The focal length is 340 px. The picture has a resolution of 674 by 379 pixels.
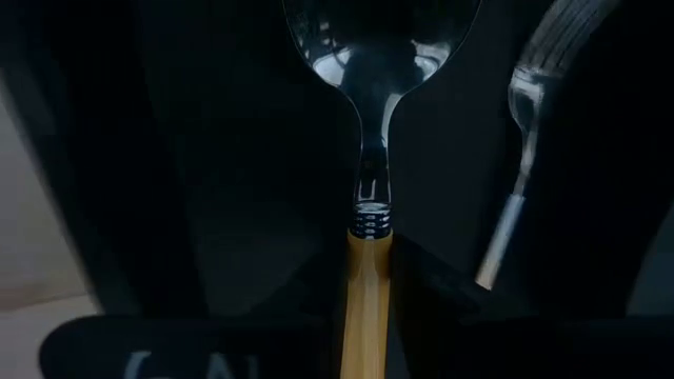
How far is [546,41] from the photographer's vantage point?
0.124 meters

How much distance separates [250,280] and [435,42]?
4.26 inches

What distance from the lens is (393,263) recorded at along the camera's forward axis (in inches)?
3.60

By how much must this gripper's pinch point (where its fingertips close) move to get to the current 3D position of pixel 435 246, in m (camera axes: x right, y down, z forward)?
(0.034, 0.006, 0.046)

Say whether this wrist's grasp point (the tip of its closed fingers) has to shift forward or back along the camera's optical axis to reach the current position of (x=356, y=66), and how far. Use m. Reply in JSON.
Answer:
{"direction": "back", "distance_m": 0.021}

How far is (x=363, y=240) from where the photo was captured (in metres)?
0.097

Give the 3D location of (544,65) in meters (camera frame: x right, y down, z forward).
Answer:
(0.077, -0.048, 0.127)

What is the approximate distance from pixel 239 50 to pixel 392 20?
0.046m

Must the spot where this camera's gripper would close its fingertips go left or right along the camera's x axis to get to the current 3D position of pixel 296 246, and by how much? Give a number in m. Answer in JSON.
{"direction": "left", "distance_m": 0.027}

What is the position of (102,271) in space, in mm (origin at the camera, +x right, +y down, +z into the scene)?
(-80, 27, 114)

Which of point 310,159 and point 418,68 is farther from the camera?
point 310,159

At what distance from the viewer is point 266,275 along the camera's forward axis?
139 mm

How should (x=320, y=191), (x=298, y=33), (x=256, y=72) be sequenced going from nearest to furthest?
(x=298, y=33) → (x=256, y=72) → (x=320, y=191)

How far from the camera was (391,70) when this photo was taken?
0.089 metres

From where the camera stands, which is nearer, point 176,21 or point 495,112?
point 176,21

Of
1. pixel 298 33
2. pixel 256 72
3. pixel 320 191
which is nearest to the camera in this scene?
pixel 298 33

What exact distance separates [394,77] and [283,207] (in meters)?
0.064

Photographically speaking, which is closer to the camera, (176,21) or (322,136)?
(176,21)

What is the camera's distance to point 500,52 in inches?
4.85

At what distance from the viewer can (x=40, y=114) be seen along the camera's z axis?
0.091m

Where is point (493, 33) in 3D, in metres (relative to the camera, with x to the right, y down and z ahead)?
(0.055, -0.057, 0.120)

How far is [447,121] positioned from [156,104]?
100mm

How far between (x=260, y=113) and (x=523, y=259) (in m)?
0.138

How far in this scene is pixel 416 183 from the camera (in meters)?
0.139

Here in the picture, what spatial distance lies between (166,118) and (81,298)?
7.1 cm

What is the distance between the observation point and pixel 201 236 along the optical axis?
0.401 ft

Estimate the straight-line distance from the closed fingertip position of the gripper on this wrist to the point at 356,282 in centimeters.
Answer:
1.4
